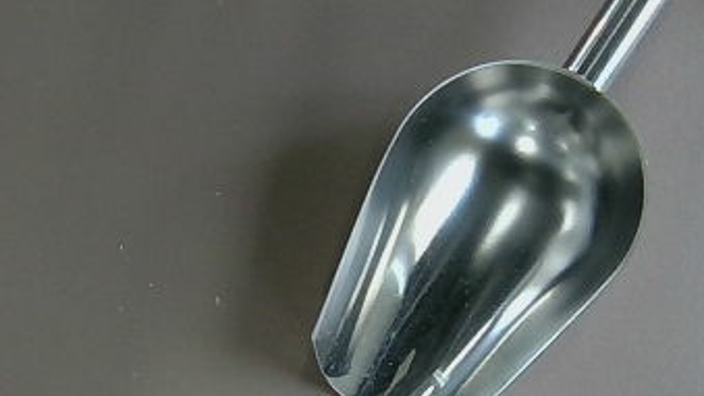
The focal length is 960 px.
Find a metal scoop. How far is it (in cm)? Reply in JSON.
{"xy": [503, 206], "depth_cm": 36.6}
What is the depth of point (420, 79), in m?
0.389
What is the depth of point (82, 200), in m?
0.379
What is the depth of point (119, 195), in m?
0.379
